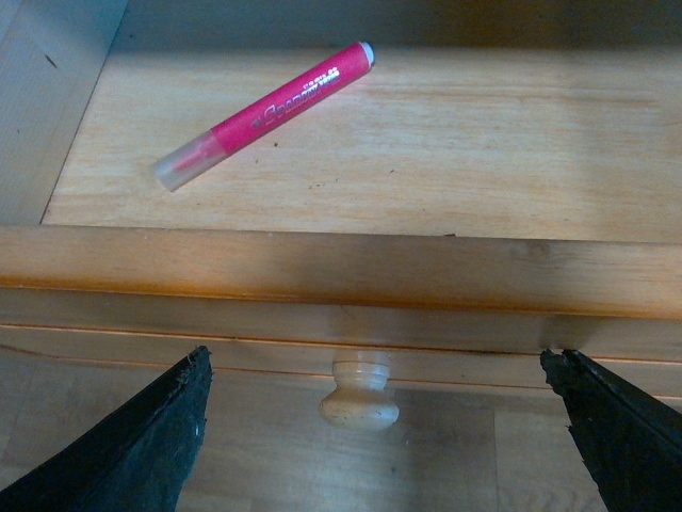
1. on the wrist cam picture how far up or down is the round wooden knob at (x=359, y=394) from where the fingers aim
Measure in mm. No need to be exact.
26 down
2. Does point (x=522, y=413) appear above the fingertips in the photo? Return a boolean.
False
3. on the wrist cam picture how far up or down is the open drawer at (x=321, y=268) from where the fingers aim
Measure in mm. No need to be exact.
29 up
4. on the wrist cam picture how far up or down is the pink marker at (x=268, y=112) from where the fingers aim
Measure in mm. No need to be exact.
27 up
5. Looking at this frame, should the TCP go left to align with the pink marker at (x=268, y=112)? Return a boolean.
True
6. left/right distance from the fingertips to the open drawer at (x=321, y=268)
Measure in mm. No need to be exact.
12 left
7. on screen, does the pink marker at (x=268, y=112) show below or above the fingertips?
Above
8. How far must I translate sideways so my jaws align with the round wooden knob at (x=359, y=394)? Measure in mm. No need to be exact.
3 left
